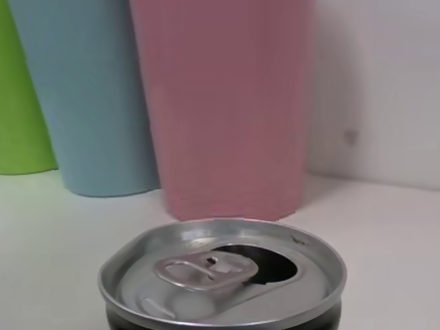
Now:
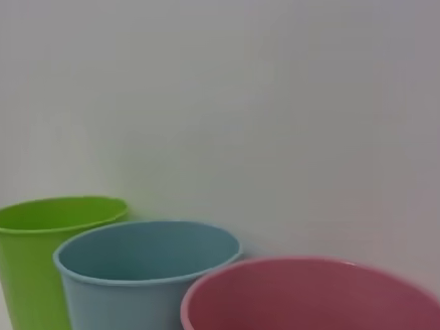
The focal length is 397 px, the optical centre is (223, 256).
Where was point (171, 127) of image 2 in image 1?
out of view
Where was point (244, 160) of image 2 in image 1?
out of view
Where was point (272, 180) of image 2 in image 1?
out of view
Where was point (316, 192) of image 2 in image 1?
out of view
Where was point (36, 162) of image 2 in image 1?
out of view
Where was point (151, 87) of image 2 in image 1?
out of view
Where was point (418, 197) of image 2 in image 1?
out of view
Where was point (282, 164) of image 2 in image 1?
out of view
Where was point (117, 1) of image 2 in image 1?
out of view
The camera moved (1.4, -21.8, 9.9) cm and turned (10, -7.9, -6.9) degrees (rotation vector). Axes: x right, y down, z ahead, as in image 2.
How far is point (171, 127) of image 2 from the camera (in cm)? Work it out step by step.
Same point in image 1: out of view, so can't triangulate
Depth by eye ≈ 43.5 cm
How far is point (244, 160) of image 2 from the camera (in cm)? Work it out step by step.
Same point in image 1: out of view, so can't triangulate
Depth by eye ≈ 38.4 cm
